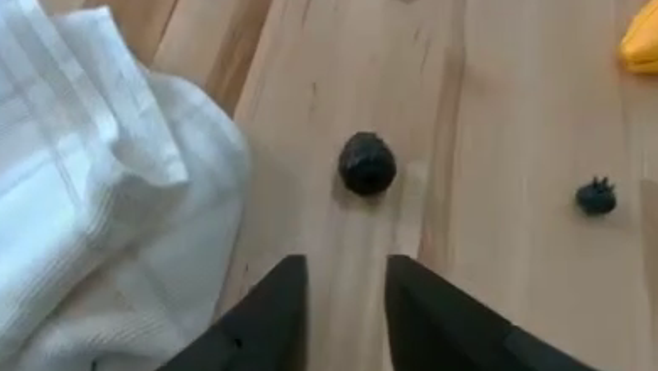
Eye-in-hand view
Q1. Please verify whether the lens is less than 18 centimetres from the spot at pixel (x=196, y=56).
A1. nope

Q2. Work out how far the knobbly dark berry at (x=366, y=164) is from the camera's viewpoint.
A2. ~21.8 centimetres

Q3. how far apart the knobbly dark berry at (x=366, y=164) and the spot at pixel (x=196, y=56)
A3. ~10.0 centimetres

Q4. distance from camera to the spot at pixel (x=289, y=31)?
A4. ~26.7 centimetres

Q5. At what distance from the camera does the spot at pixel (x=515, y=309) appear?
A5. ~21.7 centimetres

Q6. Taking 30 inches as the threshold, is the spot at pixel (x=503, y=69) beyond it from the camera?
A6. nope

